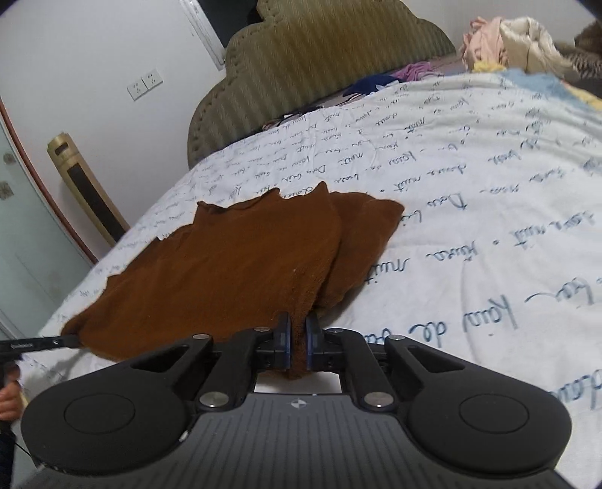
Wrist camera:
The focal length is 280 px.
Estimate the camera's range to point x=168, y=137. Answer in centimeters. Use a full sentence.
The estimated depth of point x=168, y=137 from the camera is 118.8 cm.
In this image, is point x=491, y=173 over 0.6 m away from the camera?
no
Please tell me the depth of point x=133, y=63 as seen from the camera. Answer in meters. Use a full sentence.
Point x=133, y=63 is at a depth of 0.959 m.
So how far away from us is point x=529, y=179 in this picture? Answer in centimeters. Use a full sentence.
Point x=529, y=179 has a depth from the camera of 19.6 cm.
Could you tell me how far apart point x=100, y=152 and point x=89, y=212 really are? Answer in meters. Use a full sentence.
Between point x=100, y=152 and point x=89, y=212, the distance is 0.340 m.
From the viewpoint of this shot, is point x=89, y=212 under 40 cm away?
no
